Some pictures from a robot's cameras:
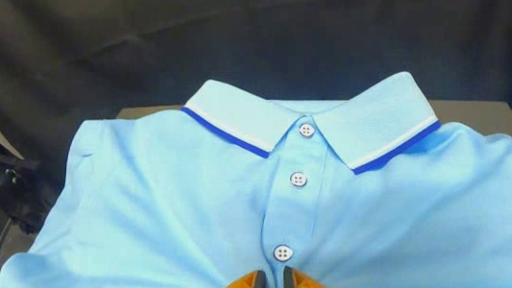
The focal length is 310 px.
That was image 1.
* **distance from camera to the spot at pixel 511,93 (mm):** 656
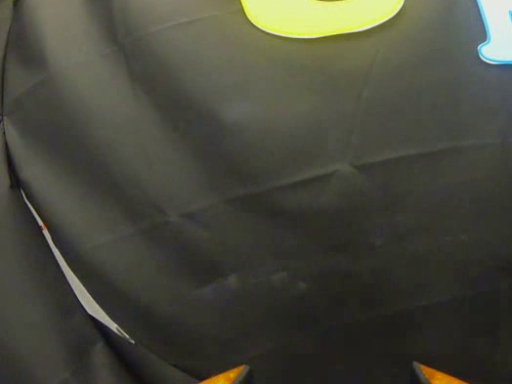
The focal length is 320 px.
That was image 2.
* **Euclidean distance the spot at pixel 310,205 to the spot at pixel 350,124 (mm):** 173
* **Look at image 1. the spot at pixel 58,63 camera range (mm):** 704
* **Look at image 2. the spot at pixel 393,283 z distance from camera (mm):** 540
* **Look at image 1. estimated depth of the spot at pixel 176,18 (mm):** 678
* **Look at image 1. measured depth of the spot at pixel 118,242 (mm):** 157
